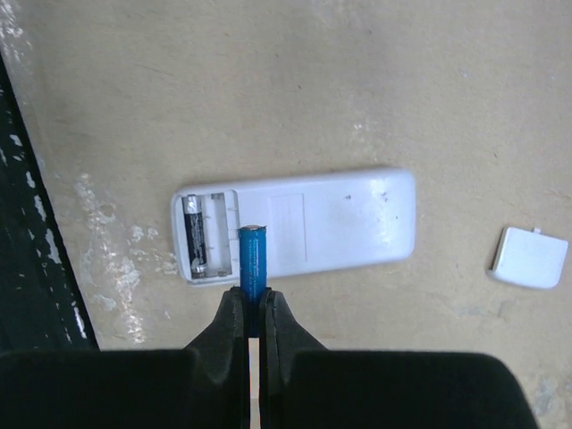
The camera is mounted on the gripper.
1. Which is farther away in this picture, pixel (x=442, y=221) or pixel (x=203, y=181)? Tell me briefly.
I think pixel (x=442, y=221).
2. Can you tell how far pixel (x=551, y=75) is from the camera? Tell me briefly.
It's roughly 9.5 inches from the lens.
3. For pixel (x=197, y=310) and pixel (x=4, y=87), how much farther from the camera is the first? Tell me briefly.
Pixel (x=197, y=310) is 1.8 inches farther back.
